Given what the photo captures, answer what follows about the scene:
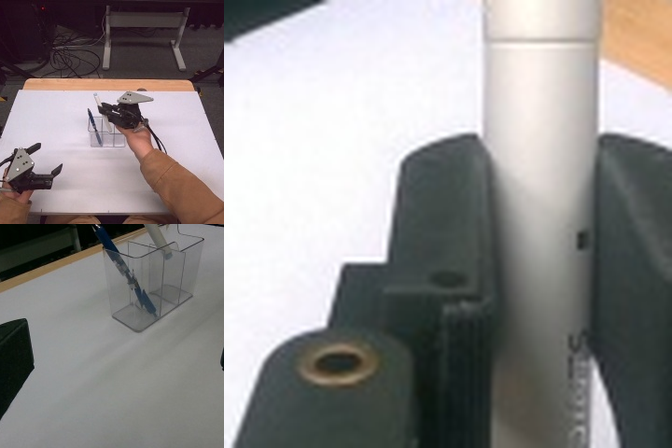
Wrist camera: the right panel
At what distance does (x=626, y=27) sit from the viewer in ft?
1.691

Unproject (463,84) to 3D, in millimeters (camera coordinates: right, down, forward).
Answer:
(7, -68, 447)

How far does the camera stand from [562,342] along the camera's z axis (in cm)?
9.6

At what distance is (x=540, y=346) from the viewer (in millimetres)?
95

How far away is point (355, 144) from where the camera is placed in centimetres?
41.5

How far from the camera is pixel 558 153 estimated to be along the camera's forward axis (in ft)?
0.285

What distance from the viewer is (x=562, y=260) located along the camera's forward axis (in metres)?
0.092

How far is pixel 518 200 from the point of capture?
0.292 feet

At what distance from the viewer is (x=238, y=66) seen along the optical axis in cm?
47.7

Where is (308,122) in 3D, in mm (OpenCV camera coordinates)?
(-65, -47, 431)

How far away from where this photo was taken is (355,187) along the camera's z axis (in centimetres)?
38.8
